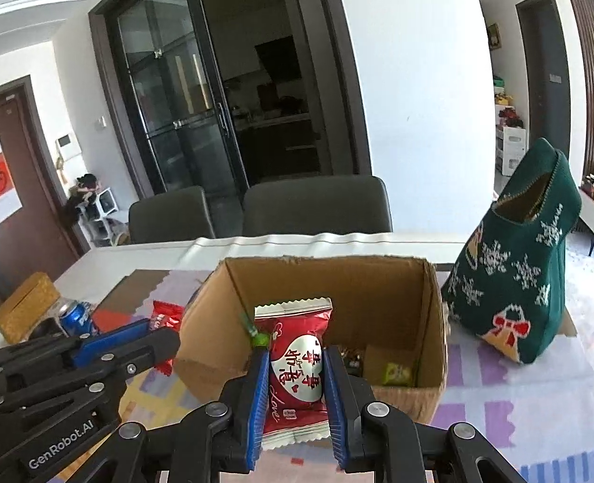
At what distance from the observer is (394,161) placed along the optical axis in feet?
4.138

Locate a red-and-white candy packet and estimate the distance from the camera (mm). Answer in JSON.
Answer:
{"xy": [296, 366], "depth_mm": 101}

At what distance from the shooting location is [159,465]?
0.177 ft

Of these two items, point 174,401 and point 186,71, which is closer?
point 174,401

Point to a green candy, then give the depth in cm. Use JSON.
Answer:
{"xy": [394, 370], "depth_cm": 29.9}

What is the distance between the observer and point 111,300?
24.17 inches

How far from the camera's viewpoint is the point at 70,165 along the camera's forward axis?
1748 millimetres

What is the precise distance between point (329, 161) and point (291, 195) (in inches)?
39.62

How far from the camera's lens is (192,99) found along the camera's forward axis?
4.948ft

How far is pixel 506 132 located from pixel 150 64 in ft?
11.166

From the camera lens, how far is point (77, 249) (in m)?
1.955

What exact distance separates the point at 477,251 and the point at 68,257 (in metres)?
2.660

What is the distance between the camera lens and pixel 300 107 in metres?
3.293

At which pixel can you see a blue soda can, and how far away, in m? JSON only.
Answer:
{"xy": [77, 316], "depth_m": 0.407}

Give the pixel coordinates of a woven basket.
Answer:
(25, 305)

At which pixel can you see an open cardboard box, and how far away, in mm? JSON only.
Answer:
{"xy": [427, 309], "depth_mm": 257}

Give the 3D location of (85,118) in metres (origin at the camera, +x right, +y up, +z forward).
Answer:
(-1.573, 0.987, 1.629)

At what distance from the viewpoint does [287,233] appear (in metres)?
0.731

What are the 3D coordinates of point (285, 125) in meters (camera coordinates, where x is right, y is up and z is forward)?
(-0.131, 1.388, 3.261)

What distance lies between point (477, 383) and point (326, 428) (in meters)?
0.288

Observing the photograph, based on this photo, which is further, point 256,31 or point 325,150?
point 256,31

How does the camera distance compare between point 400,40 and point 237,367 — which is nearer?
point 237,367
